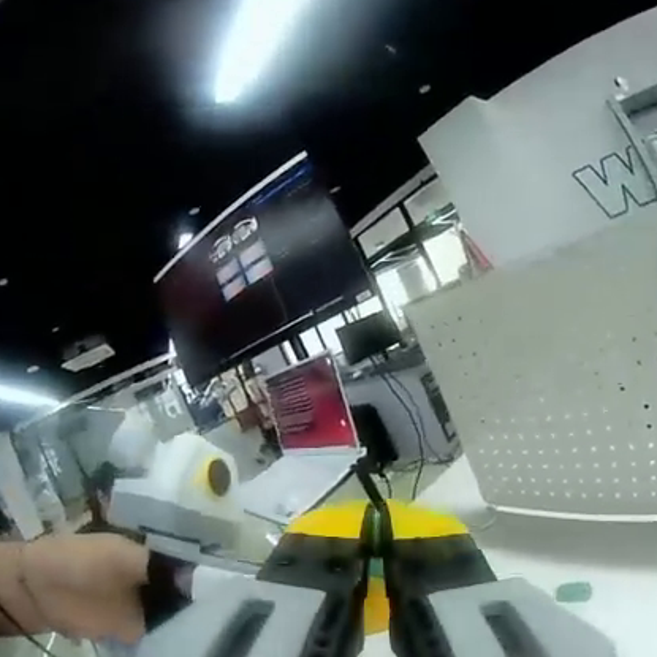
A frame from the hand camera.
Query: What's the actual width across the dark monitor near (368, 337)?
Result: ~34.6 centimetres.
